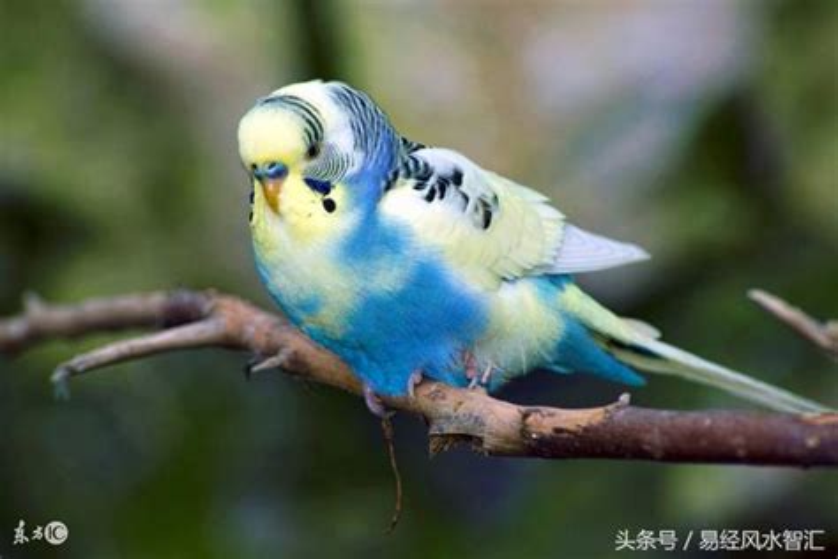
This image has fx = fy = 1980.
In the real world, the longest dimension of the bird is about 17.0 centimetres.
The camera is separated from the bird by 53.5 centimetres.
